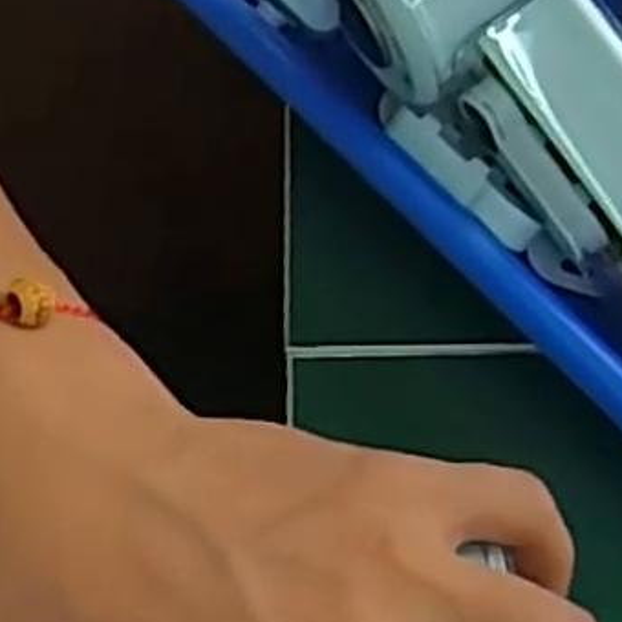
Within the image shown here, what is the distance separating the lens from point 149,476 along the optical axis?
22.4 cm

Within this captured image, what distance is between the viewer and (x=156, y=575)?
0.706ft

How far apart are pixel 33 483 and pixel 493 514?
0.09 m

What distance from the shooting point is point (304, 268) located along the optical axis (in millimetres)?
354

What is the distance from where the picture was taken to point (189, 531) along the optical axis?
0.720ft

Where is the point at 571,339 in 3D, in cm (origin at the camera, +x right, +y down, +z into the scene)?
(6.0, 0.7, 28.5)

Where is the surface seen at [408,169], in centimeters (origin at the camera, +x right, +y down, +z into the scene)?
(2.5, -3.6, 30.8)

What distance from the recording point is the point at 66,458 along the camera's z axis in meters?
0.23

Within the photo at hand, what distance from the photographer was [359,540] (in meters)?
0.22

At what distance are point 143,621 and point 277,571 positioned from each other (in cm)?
2.4

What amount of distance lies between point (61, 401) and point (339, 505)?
55 millimetres

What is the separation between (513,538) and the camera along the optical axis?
0.25m

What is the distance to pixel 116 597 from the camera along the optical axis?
214 millimetres

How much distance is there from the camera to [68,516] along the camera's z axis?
8.67 inches

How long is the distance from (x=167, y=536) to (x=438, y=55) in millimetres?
141

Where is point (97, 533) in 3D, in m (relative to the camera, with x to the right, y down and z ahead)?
(-0.038, 0.039, 0.219)

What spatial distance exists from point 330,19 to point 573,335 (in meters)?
0.12
